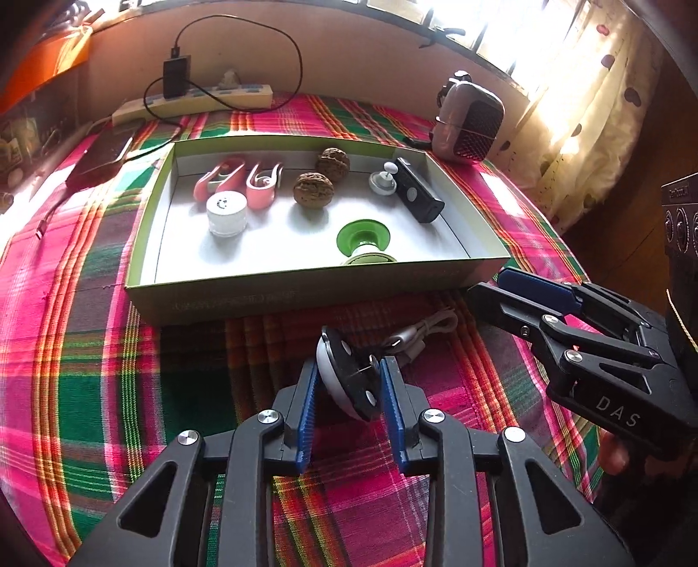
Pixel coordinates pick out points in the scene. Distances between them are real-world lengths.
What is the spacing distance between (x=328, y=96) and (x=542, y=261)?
47.3 centimetres

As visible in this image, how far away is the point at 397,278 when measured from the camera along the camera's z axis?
0.484ft

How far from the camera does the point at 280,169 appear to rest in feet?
0.616

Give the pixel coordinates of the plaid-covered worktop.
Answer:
(87,393)

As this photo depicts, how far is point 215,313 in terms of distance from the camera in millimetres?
121

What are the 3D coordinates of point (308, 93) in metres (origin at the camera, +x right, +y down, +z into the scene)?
(-0.078, -0.394, 0.408)

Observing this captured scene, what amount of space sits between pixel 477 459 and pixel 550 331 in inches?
2.47

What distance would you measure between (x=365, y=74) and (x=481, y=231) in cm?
43.9

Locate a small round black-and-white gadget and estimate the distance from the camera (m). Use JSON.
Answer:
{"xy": [349, 375], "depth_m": 0.099}

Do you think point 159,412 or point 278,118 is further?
point 278,118

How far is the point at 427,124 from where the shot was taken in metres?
0.473

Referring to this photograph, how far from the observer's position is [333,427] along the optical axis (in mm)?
115

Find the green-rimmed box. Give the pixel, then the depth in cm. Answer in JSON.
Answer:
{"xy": [306, 297], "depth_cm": 13.4}

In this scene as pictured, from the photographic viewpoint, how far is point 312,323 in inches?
5.62

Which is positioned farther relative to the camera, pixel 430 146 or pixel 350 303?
pixel 430 146

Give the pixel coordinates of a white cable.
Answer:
[419,334]

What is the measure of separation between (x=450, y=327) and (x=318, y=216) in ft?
0.396

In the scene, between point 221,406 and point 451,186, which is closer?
point 221,406

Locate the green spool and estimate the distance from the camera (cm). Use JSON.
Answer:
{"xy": [364, 244], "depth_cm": 14.9}

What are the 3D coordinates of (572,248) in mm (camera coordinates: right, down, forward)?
(757, -163, 666)

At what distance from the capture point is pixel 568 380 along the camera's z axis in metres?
0.068

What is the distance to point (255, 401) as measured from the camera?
11.2 cm
